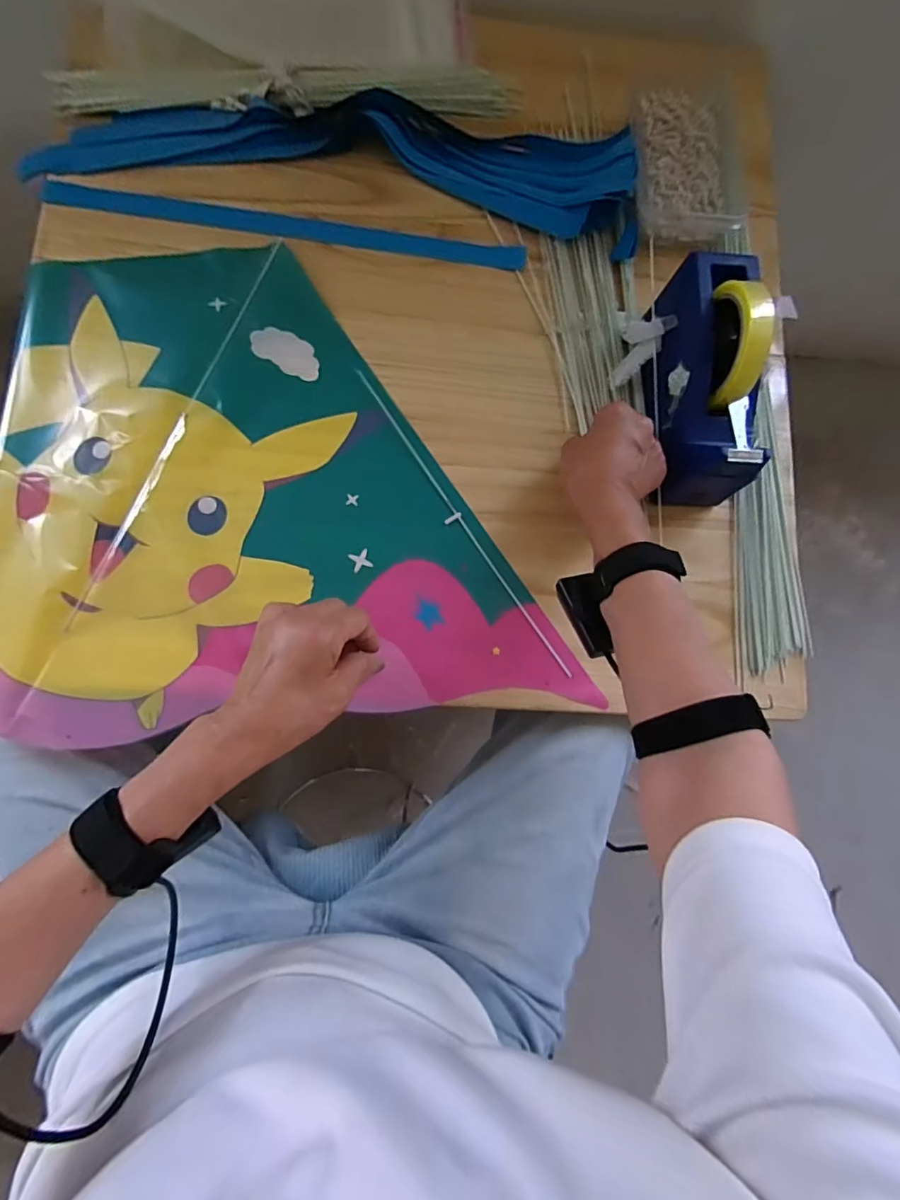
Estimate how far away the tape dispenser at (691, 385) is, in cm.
44.7
